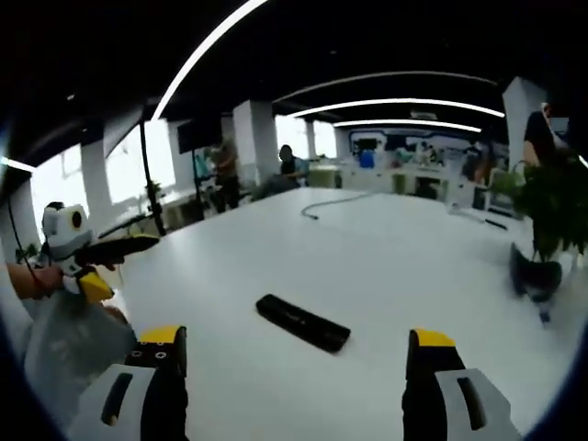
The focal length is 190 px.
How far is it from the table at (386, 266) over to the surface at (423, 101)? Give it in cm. About 483.1 centimetres apart.
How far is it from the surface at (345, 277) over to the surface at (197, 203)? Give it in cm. About 203.2 centimetres apart.
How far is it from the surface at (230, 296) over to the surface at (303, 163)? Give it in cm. About 266.3 centimetres apart.
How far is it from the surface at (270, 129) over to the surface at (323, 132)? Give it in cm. About 233.4 centimetres apart.
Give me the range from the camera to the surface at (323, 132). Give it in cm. 523.9 centimetres from the camera.
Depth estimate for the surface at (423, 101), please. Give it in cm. Somewhere near 287.3 centimetres.
